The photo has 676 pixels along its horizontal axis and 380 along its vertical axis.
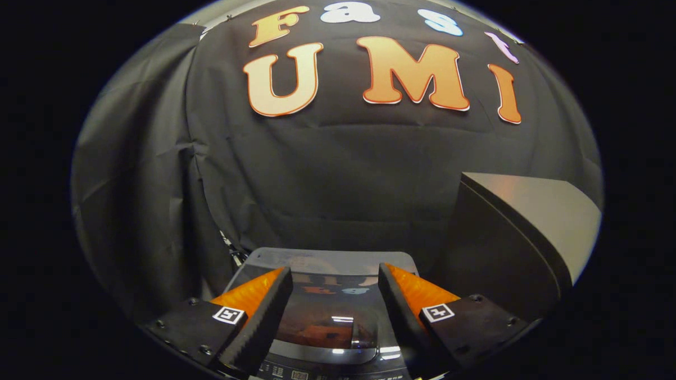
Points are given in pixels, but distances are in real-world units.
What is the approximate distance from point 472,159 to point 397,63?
473mm

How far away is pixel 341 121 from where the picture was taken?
0.55m

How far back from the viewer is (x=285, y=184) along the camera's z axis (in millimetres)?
689

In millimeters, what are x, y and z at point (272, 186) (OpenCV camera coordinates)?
(-267, -19, 705)

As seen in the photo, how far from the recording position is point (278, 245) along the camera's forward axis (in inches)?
33.44

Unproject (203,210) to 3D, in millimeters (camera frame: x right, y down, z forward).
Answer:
(-602, 101, 637)

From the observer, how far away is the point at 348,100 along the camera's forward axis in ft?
1.69

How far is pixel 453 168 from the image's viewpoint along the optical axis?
553 mm

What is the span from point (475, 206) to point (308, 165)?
1.789 feet

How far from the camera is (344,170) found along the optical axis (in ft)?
2.05

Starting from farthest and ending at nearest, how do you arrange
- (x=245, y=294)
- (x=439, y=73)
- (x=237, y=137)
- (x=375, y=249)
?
1. (x=375, y=249)
2. (x=237, y=137)
3. (x=439, y=73)
4. (x=245, y=294)

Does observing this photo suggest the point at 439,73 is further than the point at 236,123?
No

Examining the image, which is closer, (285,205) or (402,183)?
(402,183)

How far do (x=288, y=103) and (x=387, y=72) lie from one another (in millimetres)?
358

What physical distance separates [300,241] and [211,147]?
2.087ft

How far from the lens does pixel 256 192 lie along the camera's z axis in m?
0.74

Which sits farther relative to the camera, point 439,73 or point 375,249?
point 375,249

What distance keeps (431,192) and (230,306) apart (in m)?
0.68

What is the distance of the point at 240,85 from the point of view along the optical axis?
0.53 meters

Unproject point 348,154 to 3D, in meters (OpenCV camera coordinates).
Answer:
(0.036, -0.136, 0.598)

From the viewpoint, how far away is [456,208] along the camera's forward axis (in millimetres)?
258

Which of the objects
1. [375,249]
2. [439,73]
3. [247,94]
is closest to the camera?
[439,73]

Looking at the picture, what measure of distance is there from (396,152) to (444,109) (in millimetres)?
256
